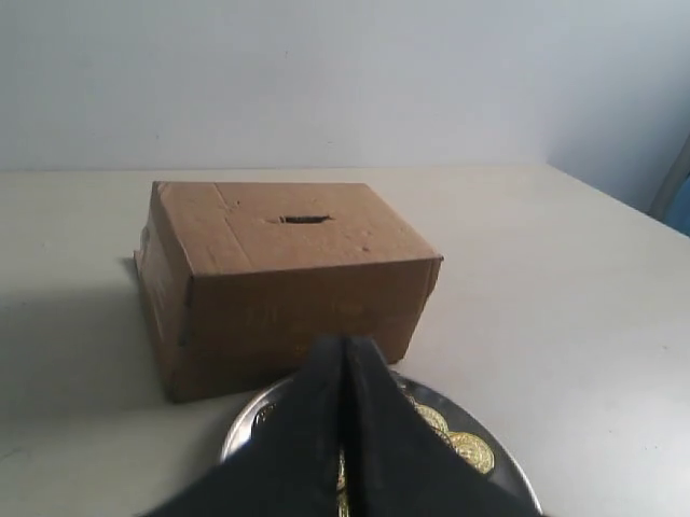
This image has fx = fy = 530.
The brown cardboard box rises 0.105m from the table.
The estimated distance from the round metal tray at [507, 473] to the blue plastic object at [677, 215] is 1.183m.
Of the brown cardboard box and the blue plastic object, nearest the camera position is the brown cardboard box.
